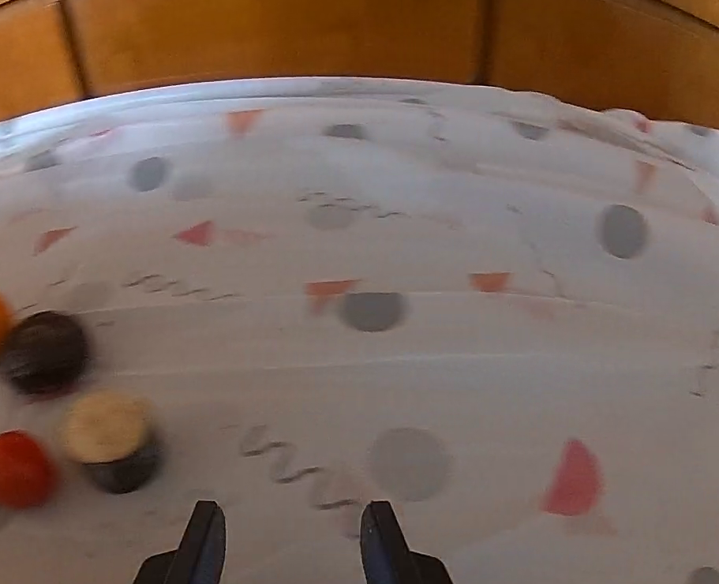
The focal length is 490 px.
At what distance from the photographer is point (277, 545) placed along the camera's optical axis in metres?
0.138

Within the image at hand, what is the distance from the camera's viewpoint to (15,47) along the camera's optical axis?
36.1cm

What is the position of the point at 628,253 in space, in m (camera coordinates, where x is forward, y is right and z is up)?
(0.251, 0.156, 0.029)

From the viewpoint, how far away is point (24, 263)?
0.252 metres

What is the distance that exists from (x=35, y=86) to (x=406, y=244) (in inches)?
16.64

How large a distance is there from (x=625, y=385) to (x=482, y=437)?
0.266ft

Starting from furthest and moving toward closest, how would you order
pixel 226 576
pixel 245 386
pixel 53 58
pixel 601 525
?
pixel 53 58 > pixel 245 386 > pixel 601 525 > pixel 226 576

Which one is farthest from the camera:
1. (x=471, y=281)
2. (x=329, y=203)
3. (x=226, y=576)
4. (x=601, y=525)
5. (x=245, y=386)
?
(x=329, y=203)

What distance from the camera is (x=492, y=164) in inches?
12.76

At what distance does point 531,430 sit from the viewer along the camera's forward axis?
0.180 meters

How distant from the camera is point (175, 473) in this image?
0.512ft

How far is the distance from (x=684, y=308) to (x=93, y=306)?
32.5 cm

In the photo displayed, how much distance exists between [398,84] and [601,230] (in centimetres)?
24.8

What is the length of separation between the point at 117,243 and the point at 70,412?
0.485ft

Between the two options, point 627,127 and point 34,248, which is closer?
point 34,248

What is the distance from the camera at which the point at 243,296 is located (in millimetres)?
231

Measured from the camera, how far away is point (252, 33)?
39.8cm

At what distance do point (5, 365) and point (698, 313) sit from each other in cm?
35.7

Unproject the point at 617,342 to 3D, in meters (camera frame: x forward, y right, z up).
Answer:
(0.219, 0.130, -0.019)

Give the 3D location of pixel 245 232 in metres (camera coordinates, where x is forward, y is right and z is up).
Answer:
(0.274, -0.064, 0.035)

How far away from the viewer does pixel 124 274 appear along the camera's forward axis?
24.5 cm

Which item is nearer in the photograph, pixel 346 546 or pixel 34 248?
pixel 346 546
